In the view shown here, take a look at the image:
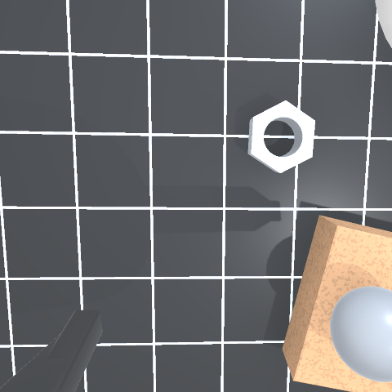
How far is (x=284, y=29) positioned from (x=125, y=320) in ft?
0.62

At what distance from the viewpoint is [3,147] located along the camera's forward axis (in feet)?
0.62

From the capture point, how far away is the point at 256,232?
7.33 inches

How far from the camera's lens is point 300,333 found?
171 mm

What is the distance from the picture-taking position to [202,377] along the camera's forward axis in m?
0.20

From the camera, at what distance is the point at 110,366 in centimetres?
20.2

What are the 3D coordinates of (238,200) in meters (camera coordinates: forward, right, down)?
(0.184, 0.025, 0.003)

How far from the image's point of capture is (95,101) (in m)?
0.18

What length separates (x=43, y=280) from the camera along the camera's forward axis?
0.647 feet

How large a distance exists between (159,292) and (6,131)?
0.402 feet

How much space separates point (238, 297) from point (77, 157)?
123mm

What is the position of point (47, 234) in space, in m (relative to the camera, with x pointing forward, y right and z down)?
(0.194, -0.083, 0.022)

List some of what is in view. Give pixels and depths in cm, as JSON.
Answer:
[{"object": "nut", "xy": [300, 131], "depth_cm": 16.4}, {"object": "ball", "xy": [373, 334], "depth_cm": 12.2}]

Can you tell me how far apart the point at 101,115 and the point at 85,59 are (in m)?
0.03

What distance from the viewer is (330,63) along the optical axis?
0.17m
